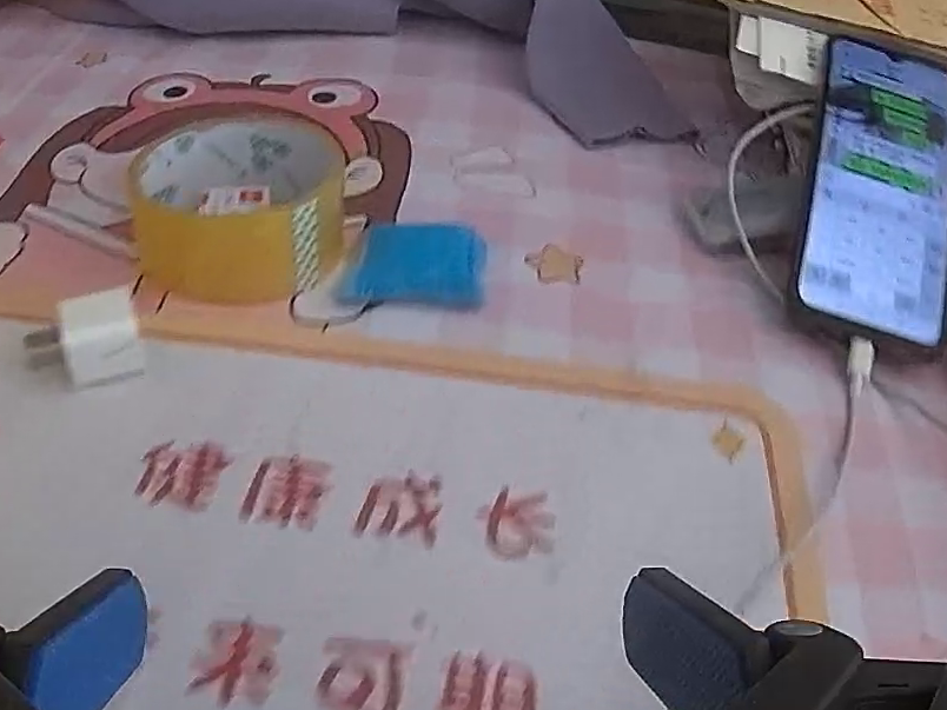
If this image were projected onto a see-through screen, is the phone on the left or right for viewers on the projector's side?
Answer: right
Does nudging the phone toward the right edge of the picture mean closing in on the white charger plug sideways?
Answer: no
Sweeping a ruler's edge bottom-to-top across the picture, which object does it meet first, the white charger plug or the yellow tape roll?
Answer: the white charger plug
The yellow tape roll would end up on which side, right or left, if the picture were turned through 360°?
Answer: left
